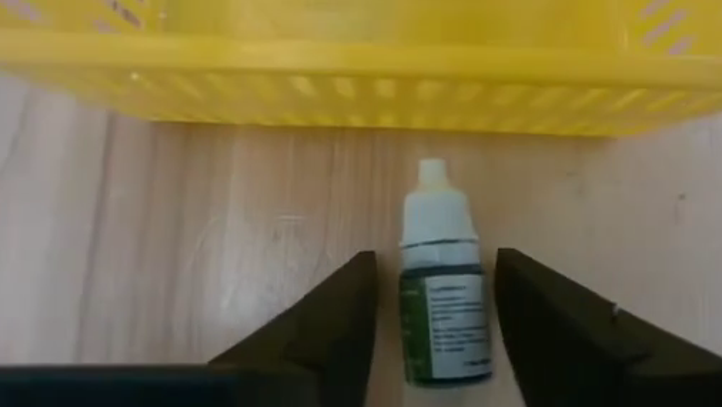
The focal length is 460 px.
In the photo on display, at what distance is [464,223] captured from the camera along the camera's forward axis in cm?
10.5

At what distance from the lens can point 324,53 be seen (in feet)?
0.203

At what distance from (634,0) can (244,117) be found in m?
0.102

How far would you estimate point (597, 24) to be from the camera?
0.116m

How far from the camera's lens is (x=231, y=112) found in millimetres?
102

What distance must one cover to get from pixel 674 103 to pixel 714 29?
31 mm

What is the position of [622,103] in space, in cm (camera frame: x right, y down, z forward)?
(4.5, -1.7, 7.6)

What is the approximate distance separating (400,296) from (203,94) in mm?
58

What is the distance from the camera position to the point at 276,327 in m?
0.069

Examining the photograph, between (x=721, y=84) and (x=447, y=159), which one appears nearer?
(x=721, y=84)

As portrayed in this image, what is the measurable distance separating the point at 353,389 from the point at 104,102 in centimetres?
7.7

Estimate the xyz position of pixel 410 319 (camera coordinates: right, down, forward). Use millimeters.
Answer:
(11, 25, 100)

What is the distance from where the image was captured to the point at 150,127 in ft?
0.393

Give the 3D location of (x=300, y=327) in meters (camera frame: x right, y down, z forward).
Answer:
(-0.009, 0.018, 0.069)

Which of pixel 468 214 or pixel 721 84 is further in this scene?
pixel 468 214

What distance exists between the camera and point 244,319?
11.0 centimetres

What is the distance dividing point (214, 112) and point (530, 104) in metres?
0.066

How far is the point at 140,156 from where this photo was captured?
4.67 inches

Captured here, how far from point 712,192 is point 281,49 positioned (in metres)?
0.110

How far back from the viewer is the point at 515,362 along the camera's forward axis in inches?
3.59
